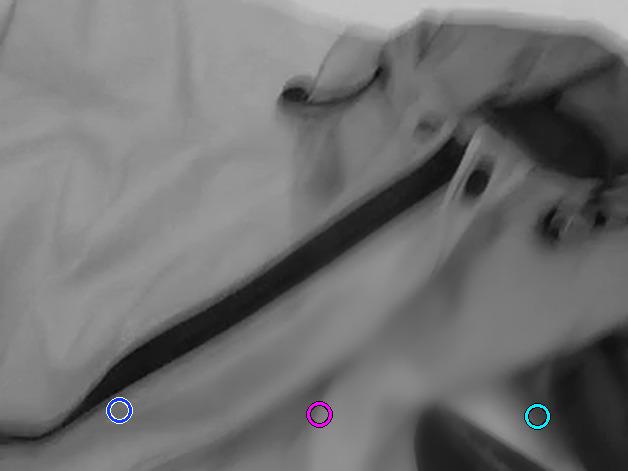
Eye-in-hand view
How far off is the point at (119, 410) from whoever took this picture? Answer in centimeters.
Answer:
29.9 cm
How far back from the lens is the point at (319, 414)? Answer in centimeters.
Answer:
28.2 cm
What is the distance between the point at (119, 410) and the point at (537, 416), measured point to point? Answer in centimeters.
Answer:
18.3 cm
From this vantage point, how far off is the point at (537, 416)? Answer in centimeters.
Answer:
35.6 cm
